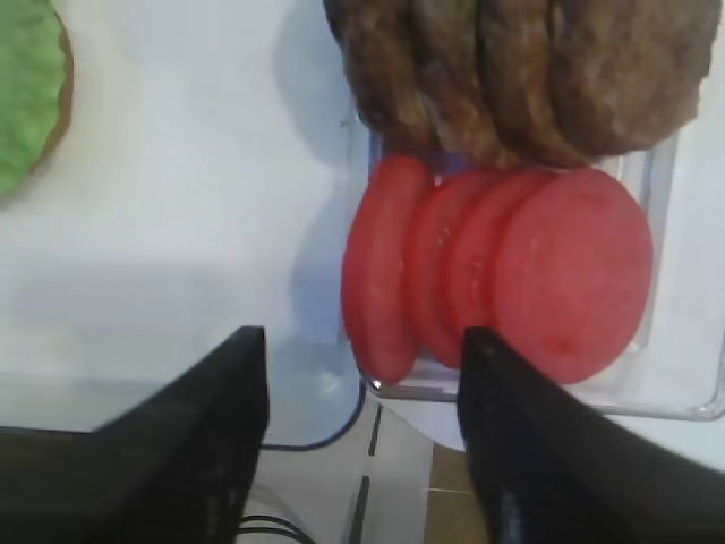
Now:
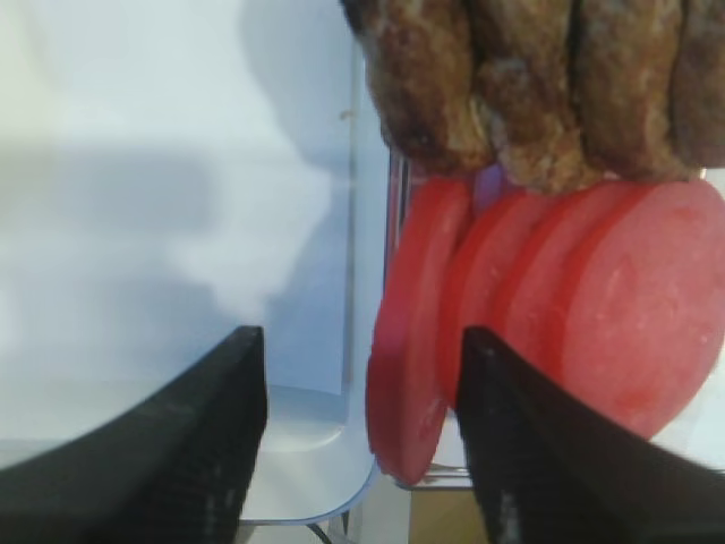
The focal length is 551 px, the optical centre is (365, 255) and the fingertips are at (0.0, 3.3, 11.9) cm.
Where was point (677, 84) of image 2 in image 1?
[554, 85]
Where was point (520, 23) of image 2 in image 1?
[438, 36]
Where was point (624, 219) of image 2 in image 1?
[540, 193]
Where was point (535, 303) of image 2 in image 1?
[474, 254]
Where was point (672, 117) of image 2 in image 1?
[555, 109]
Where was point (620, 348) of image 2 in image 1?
[545, 298]
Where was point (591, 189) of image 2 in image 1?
[515, 173]
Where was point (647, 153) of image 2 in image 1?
[536, 130]
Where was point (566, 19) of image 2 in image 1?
[473, 39]
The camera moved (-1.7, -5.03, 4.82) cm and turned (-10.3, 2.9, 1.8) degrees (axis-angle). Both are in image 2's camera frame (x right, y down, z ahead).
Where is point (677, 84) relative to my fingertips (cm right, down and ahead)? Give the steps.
Match in image 1: (554, 85)
Lens distortion: small
Without the rotation = (554, 85) rotated by (10.3, -2.9, -1.8) degrees = (529, -33)
Shift in x = 529 − 677 = -148 px
Pixels from centre = 529 − 365 = 164 px
Depth = (focal length × move right − pixels from centre × move ahead) ÷ shift = (551 × (-1.7) − 164 × 4.82) ÷ (-148) = (-936.7 − 790.48) ÷ (-148) = -1727.18 ÷ (-148) = 11.7 cm
Right of the camera = (x − centre x) × depth ÷ focal length = (677 − 365) × 11.7 ÷ 551 = 6.6 cm
Down from the camera = (y − centre y) × depth ÷ focal length = (84 − 255) × 11.7 ÷ 551 = -3.6 cm
Offset = (right, down, depth) − fingertips = (6.6, -3.6, 11.7) − (0.0, 3.3, 11.9) = (6.6, -6.9, -0.2) cm
Between the fingers? no
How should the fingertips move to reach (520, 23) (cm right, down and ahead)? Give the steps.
Match in image 1: (438, 36)
Lens distortion: small
Without the rotation = (438, 36) rotated by (10.3, -2.9, -1.8) degrees = (406, -89)
Shift in x = 406 − 520 = -114 px
Pixels from centre = 406 − 365 = 41 px
Depth = (focal length × move right − pixels from centre × move ahead) ÷ shift = (551 × (-1.7) − 41 × 4.82) ÷ (-114) = (-936.7 − 197.62) ÷ (-114) = -1134.32 ÷ (-114) = 10.0 cm
Right of the camera = (x − centre x) × depth ÷ focal length = (520 − 365) × 10.0 ÷ 551 = 2.8 cm
Down from the camera = (y − centre y) × depth ÷ focal length = (23 − 255) × 10.0 ÷ 551 = -4.2 cm
Offset = (right, down, depth) − fingertips = (2.8, -4.2, 10.0) − (0.0, 3.3, 11.9) = (2.8, -7.5, -1.9) cm
Between the fingers? no
